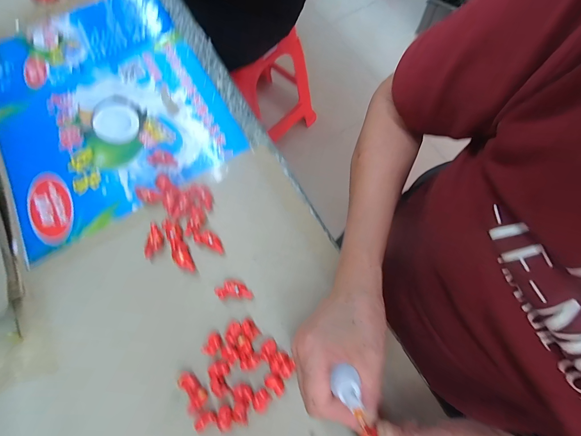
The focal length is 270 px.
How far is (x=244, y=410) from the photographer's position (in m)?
0.24

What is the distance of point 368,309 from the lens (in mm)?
220

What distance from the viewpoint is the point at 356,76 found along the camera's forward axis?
4.777ft

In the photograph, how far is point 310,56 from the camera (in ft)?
4.57

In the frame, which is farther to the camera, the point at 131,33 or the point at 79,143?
the point at 131,33

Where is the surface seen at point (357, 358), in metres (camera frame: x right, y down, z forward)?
(0.052, 0.107, 0.203)

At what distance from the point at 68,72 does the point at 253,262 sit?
0.41 metres

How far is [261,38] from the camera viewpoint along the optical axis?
0.72 meters

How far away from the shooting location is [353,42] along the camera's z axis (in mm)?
1447

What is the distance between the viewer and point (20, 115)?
38.2 cm

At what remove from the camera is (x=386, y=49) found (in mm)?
1473

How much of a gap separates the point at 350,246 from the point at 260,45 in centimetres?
70.4

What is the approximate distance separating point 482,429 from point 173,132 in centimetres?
44.1

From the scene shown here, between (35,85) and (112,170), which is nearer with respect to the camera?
(112,170)

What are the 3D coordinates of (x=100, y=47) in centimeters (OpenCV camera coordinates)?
(-29.6, -26.5, 41.4)

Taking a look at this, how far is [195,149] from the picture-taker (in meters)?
0.35

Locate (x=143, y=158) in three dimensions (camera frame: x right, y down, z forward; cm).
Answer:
(-19.3, -7.8, 34.7)

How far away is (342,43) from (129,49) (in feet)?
4.42

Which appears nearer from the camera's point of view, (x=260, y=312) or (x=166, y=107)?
(x=260, y=312)

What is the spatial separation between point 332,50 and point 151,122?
1387 millimetres

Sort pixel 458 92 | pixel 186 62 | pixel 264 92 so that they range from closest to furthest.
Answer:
pixel 458 92 < pixel 186 62 < pixel 264 92

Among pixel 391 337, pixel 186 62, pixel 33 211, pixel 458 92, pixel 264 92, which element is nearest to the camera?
pixel 458 92

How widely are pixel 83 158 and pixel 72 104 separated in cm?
9.7
